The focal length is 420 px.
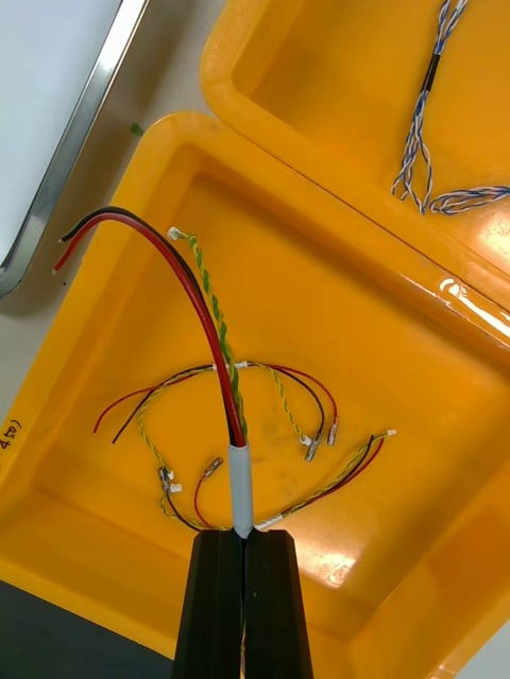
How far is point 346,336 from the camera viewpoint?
0.288 m

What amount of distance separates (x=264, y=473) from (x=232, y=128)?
0.770 ft

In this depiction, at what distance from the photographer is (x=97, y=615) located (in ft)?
0.889

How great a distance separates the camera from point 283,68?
24.8cm

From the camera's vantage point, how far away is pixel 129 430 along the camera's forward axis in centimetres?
31.0

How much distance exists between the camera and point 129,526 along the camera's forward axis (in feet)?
1.086

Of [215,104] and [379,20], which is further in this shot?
[379,20]

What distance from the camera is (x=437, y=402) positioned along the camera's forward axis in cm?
30.1

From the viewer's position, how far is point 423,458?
1.027 ft

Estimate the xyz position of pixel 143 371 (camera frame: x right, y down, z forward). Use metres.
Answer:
(-0.072, 0.023, 0.298)

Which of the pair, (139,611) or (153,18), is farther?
(139,611)

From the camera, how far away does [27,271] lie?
0.853ft

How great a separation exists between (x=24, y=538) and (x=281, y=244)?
0.264 m

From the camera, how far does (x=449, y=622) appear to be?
291 millimetres

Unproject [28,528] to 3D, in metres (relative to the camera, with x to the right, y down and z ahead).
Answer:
(-0.153, 0.133, 0.291)

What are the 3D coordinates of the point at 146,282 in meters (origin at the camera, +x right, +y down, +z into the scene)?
(-0.067, -0.038, 0.282)

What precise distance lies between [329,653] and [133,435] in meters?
0.244

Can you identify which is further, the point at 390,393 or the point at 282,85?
the point at 390,393

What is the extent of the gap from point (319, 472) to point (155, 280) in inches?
7.29

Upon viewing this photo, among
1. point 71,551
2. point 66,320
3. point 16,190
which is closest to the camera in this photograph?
point 66,320

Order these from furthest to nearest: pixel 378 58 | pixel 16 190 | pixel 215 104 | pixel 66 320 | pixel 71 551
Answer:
pixel 71 551 → pixel 16 190 → pixel 378 58 → pixel 66 320 → pixel 215 104

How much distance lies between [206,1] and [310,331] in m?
0.208

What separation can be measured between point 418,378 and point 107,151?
0.257 m
